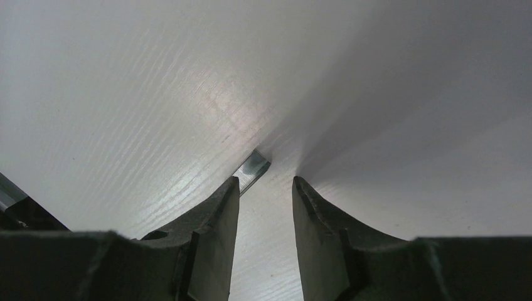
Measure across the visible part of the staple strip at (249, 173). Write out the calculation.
Real span ~ 1.3 cm
Opposite edges: (241, 165), (257, 180)
Apparent span = sqrt((257 - 241)**2 + (180 - 165)**2) = 22 px
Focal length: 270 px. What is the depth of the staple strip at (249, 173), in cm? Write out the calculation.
Distance = focal length * real span / apparent span = 270 * 1.3 / 22 = 16.0 cm
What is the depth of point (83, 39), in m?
0.148
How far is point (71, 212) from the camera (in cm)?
22.8
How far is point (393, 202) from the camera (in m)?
0.139
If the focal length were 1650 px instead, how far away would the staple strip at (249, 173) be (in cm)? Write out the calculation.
Distance = focal length * real span / apparent span = 1650 * 1.3 / 22 = 97.5 cm
